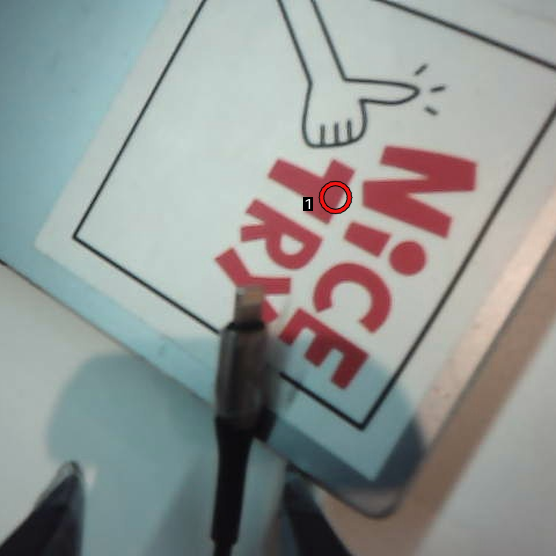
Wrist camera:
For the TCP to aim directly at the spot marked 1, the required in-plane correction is 30 mm to the right and 42 mm up.
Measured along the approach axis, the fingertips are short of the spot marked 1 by 37 mm.
